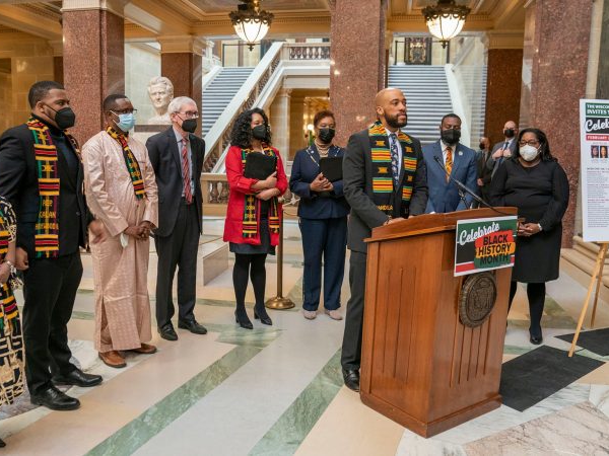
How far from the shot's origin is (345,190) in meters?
3.57

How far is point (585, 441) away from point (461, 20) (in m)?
6.31

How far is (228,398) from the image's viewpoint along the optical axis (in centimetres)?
338

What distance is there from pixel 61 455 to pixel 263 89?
17.5 m

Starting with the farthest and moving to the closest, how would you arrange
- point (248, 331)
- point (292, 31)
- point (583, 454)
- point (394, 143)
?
1. point (292, 31)
2. point (248, 331)
3. point (394, 143)
4. point (583, 454)

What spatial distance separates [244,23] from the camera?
859cm

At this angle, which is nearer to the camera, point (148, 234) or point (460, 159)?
point (148, 234)

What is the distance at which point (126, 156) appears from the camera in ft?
12.5

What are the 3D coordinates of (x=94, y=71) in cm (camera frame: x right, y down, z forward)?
(-303, -227, 826)

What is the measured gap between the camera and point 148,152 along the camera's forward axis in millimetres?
4304

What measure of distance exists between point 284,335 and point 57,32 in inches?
437

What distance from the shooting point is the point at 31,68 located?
44.7ft

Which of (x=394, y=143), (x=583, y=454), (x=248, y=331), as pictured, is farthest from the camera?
(x=248, y=331)

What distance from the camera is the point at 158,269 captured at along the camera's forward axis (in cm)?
442

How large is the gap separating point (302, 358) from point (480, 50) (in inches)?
462

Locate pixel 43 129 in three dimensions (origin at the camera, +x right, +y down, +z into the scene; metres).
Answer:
(-1.41, -0.53, 3.06)

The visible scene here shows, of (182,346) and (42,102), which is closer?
(42,102)

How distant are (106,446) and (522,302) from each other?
434 centimetres

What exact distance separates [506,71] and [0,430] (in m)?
11.3

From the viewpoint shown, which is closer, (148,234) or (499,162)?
(148,234)

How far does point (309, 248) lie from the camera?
5.07m

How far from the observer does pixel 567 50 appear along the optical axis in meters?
7.33

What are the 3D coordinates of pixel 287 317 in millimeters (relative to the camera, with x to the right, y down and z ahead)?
(-150, 793, 5112)
